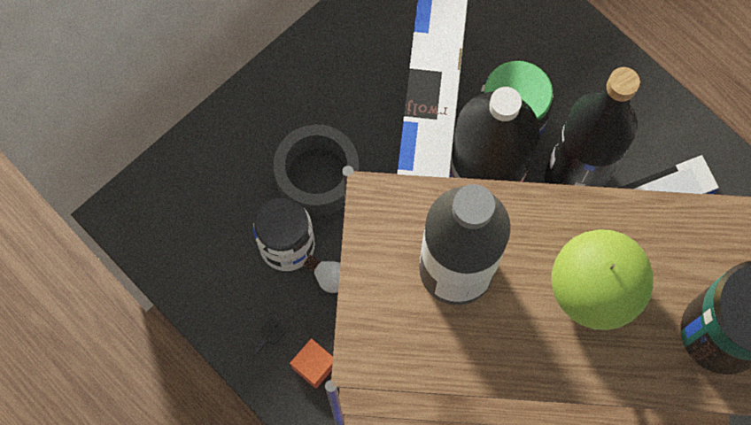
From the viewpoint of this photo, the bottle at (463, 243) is 3 feet away.
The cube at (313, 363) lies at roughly 4 feet from the camera.
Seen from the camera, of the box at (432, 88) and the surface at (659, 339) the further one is the box at (432, 88).
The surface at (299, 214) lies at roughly 4 feet from the camera.
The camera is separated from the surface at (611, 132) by 4 feet.
